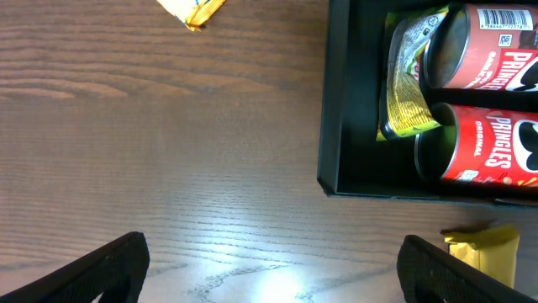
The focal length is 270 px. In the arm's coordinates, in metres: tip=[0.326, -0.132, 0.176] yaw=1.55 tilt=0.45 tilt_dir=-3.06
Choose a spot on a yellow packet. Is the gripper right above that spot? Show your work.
Yellow packet: pixel (484, 248)
Going straight down, the gripper lands at: (278, 183)
Offset right in the image ≈ 0.188 m
Offset up in the image ≈ -0.054 m
Image right, in the arm's axes = (cos(yaw), sin(yaw)) = (cos(1.55), sin(1.55)) = (0.021, 1.000)
Image up, in the arm's axes = (-sin(yaw), cos(yaw)) = (-1.000, 0.021)
Move = offset right × image right + offset up × image up = 0.188 × (0.021, 1.000) + (-0.054) × (-1.000, 0.021) = (0.058, 0.187) m
Target = tip + move = (0.326, -0.132) + (0.058, 0.187) = (0.384, 0.055) m
Distance to move = √(0.058² + 0.187²) = 0.196 m
Lined up (within 0.02 m)? 0.196 ≥ 0.02, so no
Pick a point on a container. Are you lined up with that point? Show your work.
Container: pixel (481, 53)
Going straight down, the gripper lands at: (278, 183)
Offset right in the image ≈ 0.151 m
Offset up in the image ≈ 0.106 m
Image right, in the arm's axes = (cos(yaw), sin(yaw)) = (cos(1.55), sin(1.55)) = (0.021, 1.000)
Image up, in the arm's axes = (-sin(yaw), cos(yaw)) = (-1.000, 0.021)
Move = offset right × image right + offset up × image up = 0.151 × (0.021, 1.000) + 0.106 × (-1.000, 0.021) = (-0.103, 0.153) m
Target = tip + move = (0.326, -0.132) + (-0.103, 0.153) = (0.223, 0.021) m
Distance to move = √((-0.103)² + 0.153²) = 0.184 m
Lined up (within 0.02 m)? 0.184 ≥ 0.02, so no
